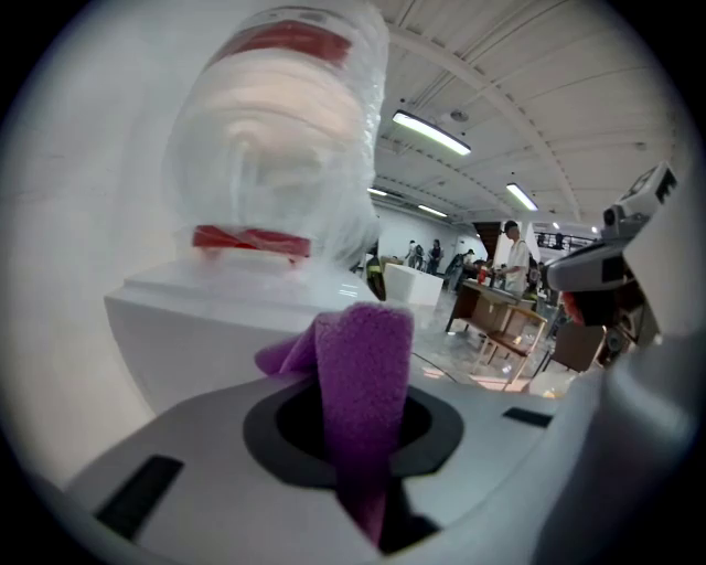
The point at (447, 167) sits 2.6 meters from the camera.
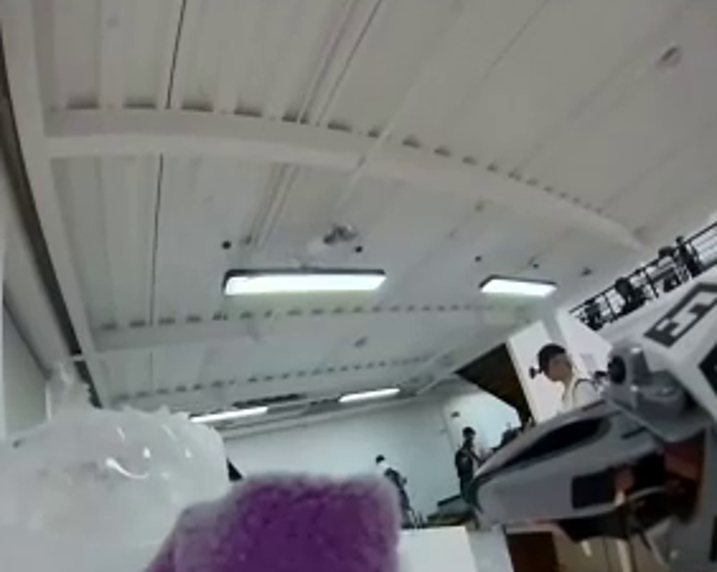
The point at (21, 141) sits 1.1 meters from the camera.
